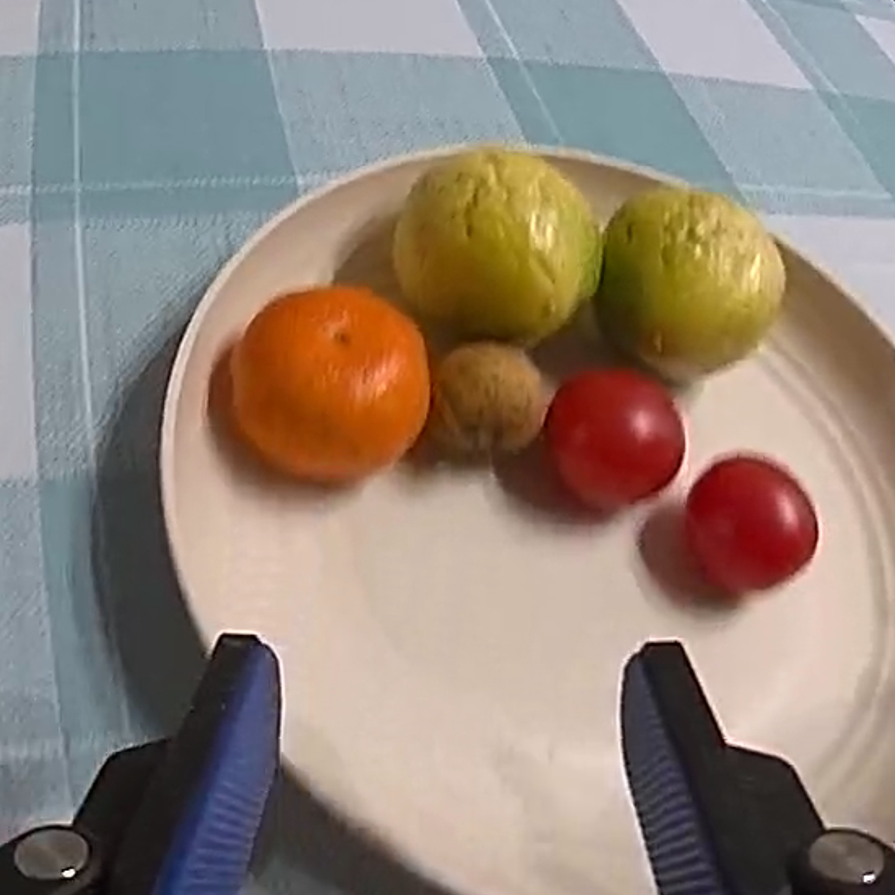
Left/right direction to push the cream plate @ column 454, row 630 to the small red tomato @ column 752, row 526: right.
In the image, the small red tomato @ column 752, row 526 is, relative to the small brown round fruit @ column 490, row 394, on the right.
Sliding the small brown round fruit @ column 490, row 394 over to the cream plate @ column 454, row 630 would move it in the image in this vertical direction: down.
